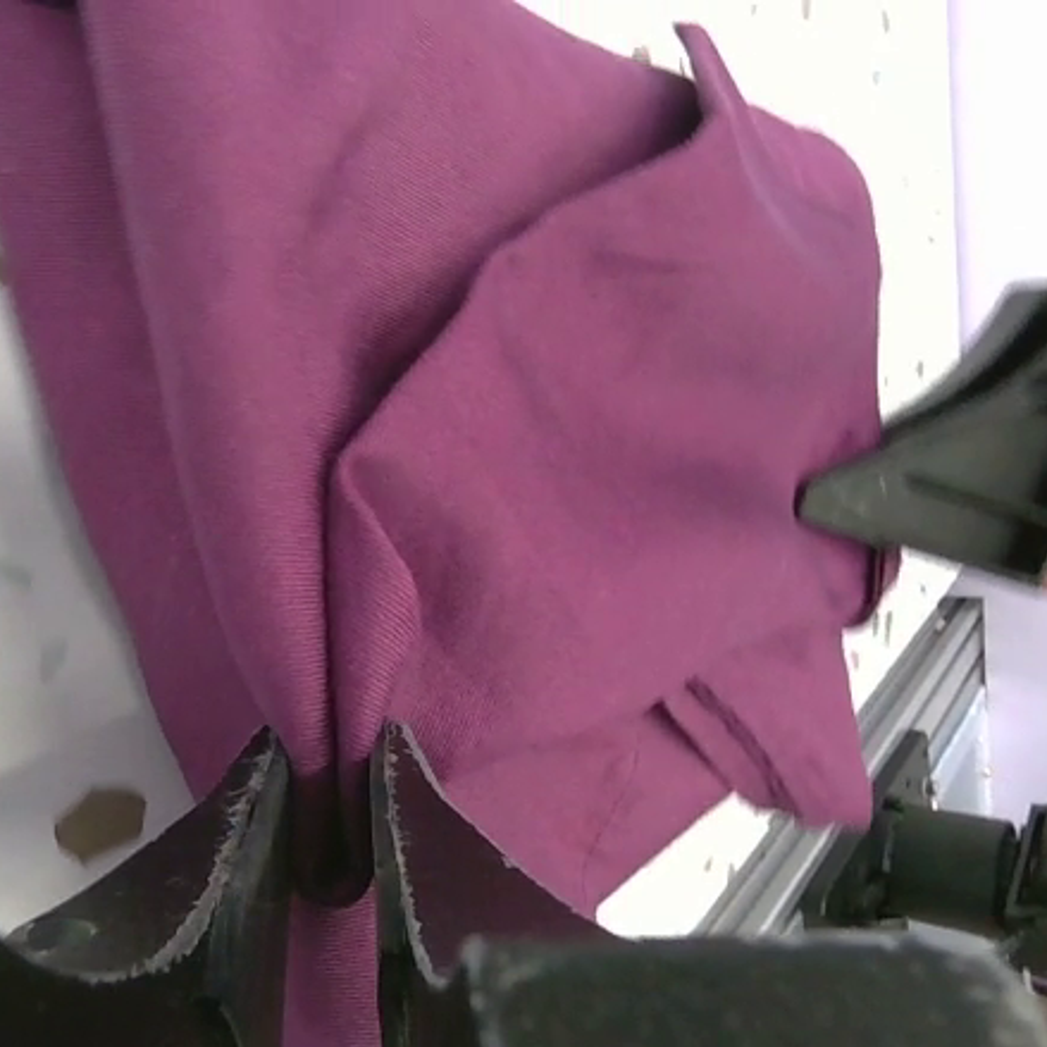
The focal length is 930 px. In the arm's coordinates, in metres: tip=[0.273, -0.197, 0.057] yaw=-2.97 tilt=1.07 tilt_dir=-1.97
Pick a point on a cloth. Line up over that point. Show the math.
Cloth: at (451, 285)
Going straight down, the gripper lands at: (212, 710)
Error right in the image ~ 0.048 m
Error up in the image ~ 0.086 m
Image right, in the arm's axes = (cos(yaw), sin(yaw)) = (cos(-2.97), sin(-2.97)) = (-0.985, -0.171)
Image up, in the arm's axes = (-sin(yaw), cos(yaw)) = (0.171, -0.985)
Move = error right * image right + error up * image up = 0.048 * (-0.985, -0.171) + 0.086 * (0.171, -0.985) = (-0.033, -0.093) m
Target = tip + move = (0.273, -0.197) + (-0.033, -0.093) = (0.240, -0.290) m
Length of the move = sqrt((-0.033)**2 + (-0.093)**2) = 0.099 m
Lined up to begin with (within 0.02 m)? 0.099 >= 0.02, so no
